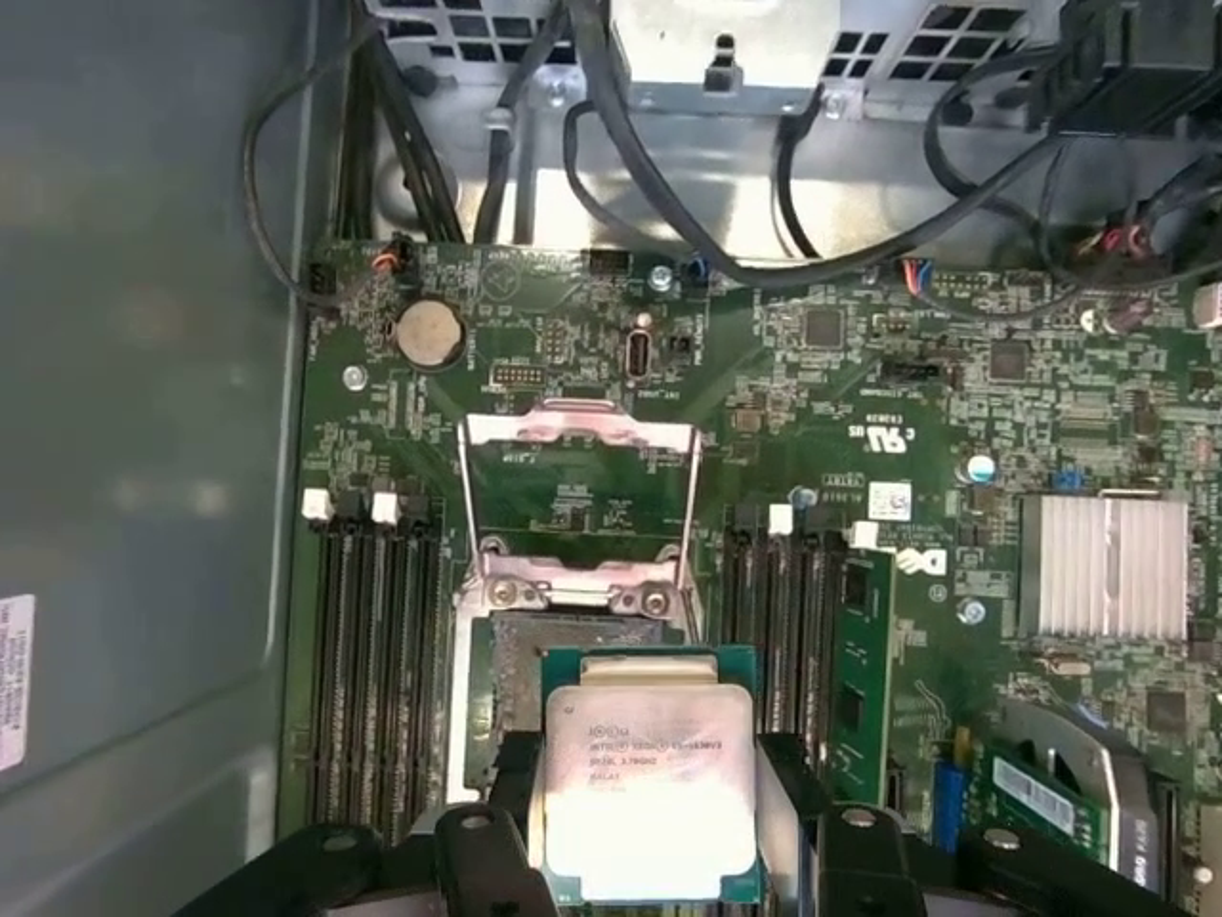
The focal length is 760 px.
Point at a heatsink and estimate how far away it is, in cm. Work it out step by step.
Location: (1104, 558)
Endpoints: (1102, 635), (1106, 496)
Size in pixels = sqrt((1106 - 1102)^2 + (635 - 496)^2) = 139 px
Real size ≈ 4.1 cm
Depth = focal length * real size / size in pixels = 760 * 4.1 / 139 = 22.4 cm
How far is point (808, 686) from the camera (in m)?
0.230
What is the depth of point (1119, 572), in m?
0.220
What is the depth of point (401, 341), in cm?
23.3
